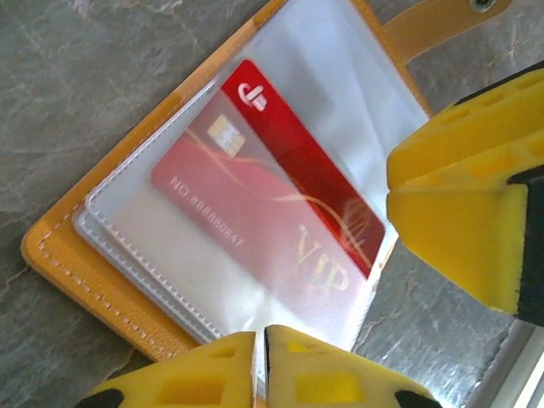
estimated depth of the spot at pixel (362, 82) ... 16.4cm
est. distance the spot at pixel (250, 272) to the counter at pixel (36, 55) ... 8.0cm
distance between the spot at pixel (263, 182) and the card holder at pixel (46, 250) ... 6.2cm
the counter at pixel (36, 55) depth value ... 9.5cm
